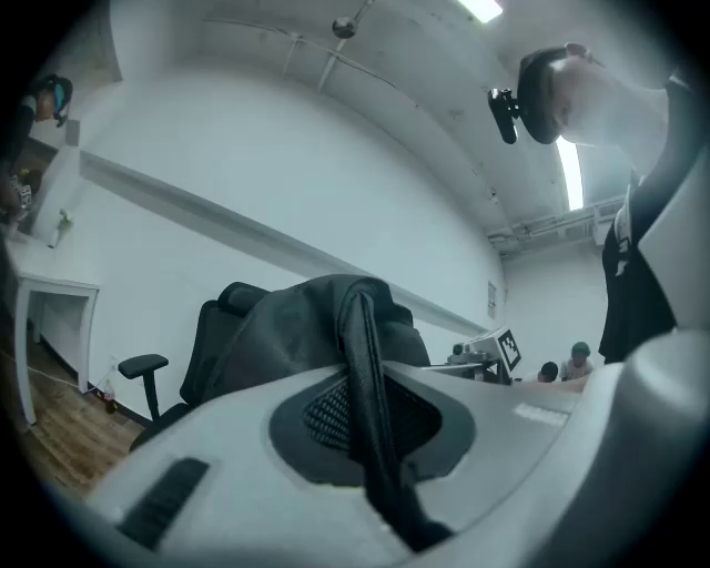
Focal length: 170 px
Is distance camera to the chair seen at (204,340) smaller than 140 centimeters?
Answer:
yes
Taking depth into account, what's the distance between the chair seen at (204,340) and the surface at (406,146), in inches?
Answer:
97.2
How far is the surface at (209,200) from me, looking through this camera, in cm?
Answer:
70.1
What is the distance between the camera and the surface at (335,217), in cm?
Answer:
105.3
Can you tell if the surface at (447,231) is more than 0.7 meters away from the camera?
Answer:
yes
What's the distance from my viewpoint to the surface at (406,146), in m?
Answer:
1.554
